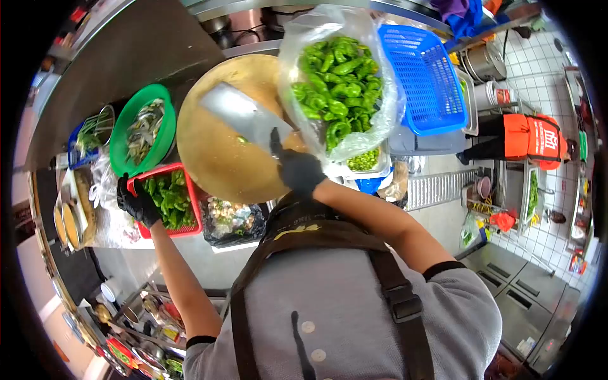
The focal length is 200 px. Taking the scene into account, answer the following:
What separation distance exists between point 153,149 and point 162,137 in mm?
47

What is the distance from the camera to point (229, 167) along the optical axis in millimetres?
496

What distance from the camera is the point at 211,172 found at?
0.491 metres

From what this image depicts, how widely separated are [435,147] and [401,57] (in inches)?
15.34

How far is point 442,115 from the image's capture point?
23.75 inches

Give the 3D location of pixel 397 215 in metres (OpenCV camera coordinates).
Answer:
(0.165, 0.039, 0.338)

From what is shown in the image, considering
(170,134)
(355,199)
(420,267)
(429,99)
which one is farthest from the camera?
(429,99)

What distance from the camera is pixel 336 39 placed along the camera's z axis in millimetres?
480

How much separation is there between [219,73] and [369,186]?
3.167ft

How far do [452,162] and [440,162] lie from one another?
0.239 m

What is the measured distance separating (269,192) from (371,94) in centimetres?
38.2

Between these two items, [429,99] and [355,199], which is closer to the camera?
[355,199]

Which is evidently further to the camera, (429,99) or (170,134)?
(429,99)

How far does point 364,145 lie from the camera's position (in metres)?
0.434

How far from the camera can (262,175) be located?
0.520 m

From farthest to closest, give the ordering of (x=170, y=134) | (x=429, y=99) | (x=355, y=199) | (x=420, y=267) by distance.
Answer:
(x=429, y=99) → (x=170, y=134) → (x=355, y=199) → (x=420, y=267)

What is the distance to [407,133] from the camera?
62.6cm

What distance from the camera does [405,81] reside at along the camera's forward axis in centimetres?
56.3

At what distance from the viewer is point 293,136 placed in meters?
0.502

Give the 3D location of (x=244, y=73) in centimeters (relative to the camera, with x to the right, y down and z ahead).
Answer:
(-18.5, -34.5, 45.5)

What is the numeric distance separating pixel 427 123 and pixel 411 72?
0.695ft

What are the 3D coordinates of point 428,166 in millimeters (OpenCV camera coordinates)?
(1137, -269, 1616)
